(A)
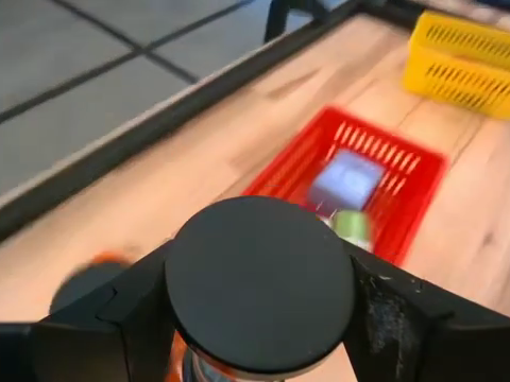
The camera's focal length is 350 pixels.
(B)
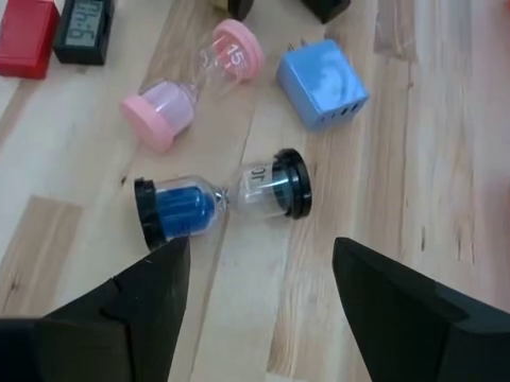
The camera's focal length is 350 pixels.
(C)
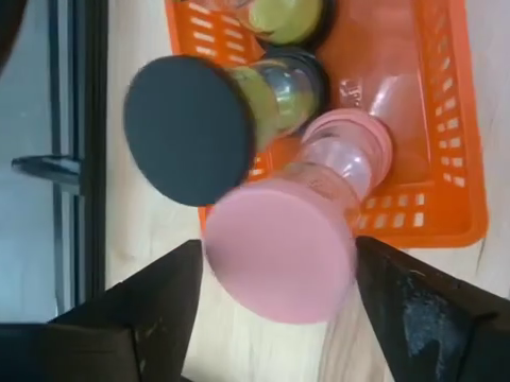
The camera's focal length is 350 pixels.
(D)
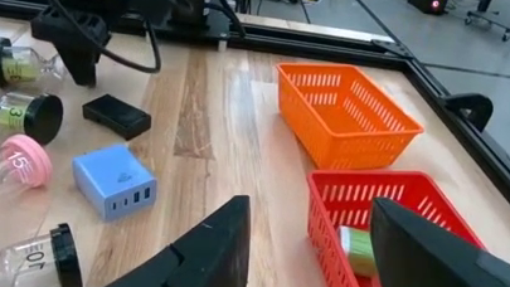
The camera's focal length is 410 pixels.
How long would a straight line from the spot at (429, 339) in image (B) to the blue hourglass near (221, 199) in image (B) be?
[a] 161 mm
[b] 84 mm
a
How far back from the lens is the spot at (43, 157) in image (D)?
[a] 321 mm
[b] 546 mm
a
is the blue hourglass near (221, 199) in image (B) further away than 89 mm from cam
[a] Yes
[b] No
a
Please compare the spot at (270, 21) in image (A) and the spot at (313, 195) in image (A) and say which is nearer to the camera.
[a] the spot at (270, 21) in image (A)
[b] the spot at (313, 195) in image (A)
b
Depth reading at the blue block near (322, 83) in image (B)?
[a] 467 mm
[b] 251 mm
b
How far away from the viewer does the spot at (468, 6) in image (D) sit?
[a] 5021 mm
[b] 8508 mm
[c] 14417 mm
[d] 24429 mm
a
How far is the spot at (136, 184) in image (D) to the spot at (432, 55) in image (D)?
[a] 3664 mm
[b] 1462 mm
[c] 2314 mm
a
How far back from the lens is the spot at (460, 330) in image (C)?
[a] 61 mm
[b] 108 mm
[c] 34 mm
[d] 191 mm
a
